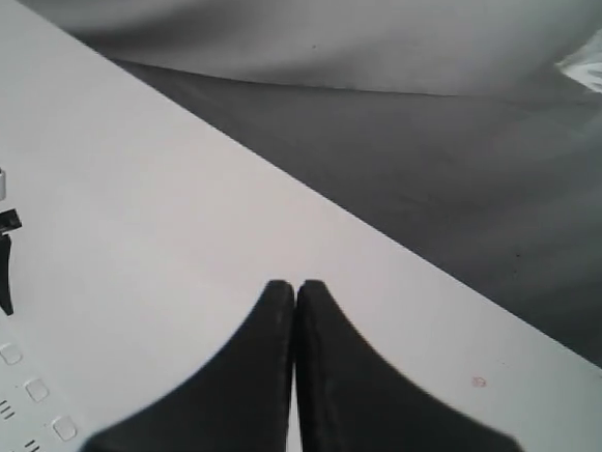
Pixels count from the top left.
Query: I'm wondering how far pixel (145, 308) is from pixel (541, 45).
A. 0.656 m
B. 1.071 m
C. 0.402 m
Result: A.
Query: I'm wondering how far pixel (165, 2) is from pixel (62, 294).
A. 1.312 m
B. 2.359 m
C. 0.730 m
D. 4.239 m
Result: C.
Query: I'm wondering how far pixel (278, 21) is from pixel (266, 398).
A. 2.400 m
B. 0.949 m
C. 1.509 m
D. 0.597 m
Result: B.
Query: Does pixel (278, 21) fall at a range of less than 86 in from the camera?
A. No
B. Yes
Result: B.
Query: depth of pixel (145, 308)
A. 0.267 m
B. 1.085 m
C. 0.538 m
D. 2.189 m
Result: C.
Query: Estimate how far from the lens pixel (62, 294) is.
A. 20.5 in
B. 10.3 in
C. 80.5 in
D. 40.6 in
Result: A.
